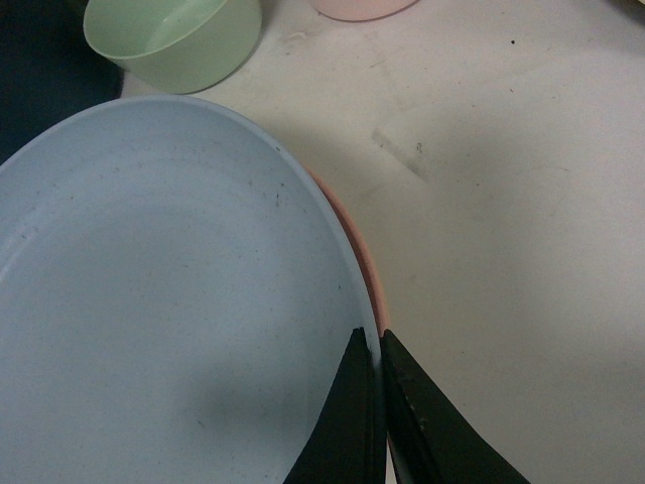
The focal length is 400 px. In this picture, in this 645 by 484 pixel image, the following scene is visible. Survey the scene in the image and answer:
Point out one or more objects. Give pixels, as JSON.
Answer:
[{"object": "pink plate", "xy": [365, 264]}]

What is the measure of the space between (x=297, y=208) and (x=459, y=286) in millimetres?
90

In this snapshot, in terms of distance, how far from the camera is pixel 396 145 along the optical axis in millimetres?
208

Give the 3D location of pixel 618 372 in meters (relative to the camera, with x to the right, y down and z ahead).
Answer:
(0.110, 0.047, 0.148)

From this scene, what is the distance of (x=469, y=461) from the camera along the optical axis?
61 mm

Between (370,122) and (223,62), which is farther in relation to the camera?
(223,62)

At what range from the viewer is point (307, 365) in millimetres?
121

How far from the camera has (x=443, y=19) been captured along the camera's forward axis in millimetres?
229

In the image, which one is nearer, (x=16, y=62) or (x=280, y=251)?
(x=280, y=251)

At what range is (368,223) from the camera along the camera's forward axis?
19.7cm

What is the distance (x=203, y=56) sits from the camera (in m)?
0.239

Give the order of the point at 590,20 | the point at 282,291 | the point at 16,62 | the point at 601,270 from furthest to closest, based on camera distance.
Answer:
the point at 16,62, the point at 590,20, the point at 601,270, the point at 282,291

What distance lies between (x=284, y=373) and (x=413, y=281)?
8.1 centimetres

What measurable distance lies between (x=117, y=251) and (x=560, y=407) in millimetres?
184

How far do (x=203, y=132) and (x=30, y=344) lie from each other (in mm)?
115

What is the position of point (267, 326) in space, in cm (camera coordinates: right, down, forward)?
(-1.8, 2.6, 13.1)

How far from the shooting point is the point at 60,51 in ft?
0.804

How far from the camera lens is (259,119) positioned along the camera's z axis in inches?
9.60
